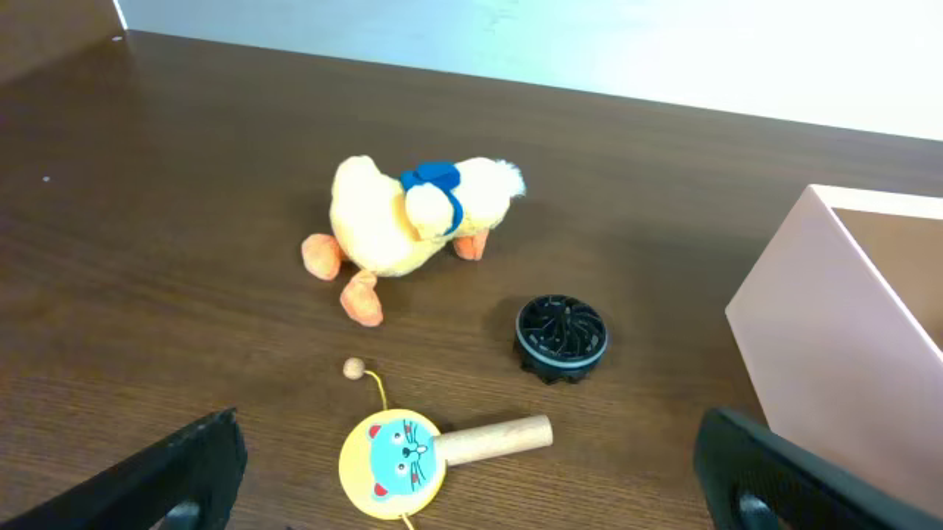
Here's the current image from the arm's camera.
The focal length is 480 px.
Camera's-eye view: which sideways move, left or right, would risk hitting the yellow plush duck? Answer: Left.
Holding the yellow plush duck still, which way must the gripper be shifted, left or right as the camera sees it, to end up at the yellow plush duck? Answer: Left.
